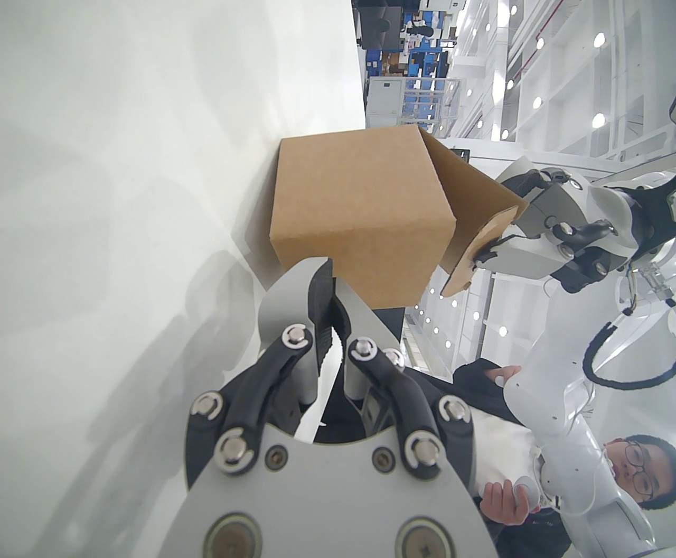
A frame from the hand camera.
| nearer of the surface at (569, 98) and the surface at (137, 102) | the surface at (137, 102) |
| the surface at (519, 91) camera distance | 462.0 cm |
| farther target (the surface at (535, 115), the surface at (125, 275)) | the surface at (535, 115) |
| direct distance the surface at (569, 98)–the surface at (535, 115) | 63.5 cm |
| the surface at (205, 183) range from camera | 9.0 cm |
